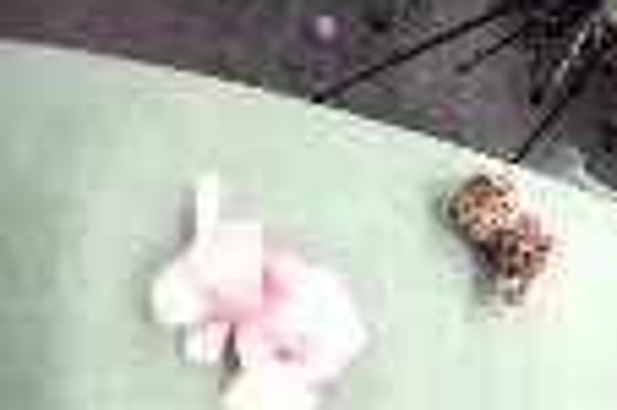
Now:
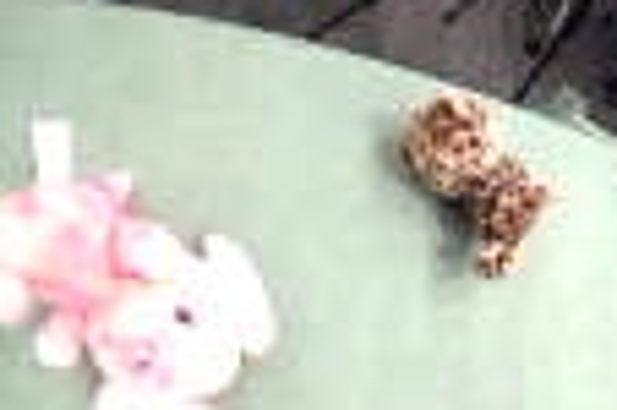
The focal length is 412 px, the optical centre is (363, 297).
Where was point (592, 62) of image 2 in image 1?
[590, 104]
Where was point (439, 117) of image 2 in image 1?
[480, 185]
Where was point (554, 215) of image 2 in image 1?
[560, 258]
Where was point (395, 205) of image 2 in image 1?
[444, 248]
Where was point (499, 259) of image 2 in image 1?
[519, 291]
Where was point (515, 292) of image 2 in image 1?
[532, 317]
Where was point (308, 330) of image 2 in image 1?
[381, 339]
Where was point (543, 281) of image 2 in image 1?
[553, 310]
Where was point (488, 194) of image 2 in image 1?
[512, 241]
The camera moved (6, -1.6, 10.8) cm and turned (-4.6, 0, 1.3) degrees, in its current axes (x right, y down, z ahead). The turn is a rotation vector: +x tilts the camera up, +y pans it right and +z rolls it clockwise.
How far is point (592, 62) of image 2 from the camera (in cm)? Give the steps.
In image 1: (590, 104)
Lens distortion: too large to triangulate
Depth ≈ 155.8 cm
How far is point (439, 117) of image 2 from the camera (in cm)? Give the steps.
In image 1: (480, 185)
Lens distortion: too large to triangulate
Depth ≈ 29.2 cm
